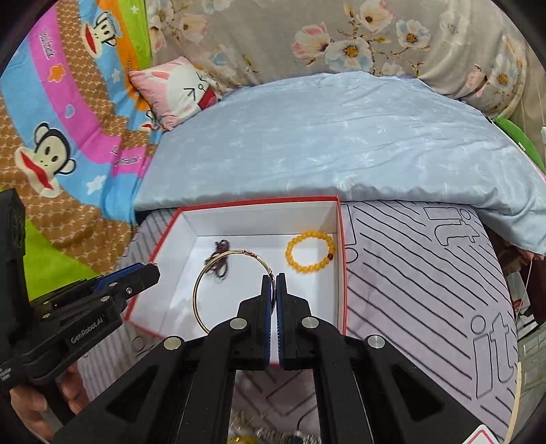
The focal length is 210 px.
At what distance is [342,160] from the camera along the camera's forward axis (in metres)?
0.335

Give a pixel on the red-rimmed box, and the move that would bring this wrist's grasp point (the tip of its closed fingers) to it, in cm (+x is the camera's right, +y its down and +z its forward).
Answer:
[341, 260], offset (6.3, -0.8, 6.2)

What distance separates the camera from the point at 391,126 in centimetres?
40.6

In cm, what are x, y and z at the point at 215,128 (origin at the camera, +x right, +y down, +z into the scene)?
(-18.1, -31.3, 58.3)

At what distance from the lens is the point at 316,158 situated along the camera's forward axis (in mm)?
355

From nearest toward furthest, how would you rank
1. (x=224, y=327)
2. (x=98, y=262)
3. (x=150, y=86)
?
(x=224, y=327) < (x=98, y=262) < (x=150, y=86)

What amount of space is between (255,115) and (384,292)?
1.953ft

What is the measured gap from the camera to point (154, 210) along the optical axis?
42.4cm

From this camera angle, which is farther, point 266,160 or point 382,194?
point 266,160

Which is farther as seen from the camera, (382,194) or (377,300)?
(382,194)

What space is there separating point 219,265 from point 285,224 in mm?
107

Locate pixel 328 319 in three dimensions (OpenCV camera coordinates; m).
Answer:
(0.058, 0.096, 0.208)

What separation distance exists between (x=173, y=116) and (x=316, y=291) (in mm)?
855

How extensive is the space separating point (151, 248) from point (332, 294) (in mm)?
319

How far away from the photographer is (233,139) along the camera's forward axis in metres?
0.486

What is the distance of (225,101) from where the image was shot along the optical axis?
0.808 m

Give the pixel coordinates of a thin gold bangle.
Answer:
[218,270]

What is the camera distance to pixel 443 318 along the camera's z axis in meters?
0.165

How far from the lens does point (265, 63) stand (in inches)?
30.17
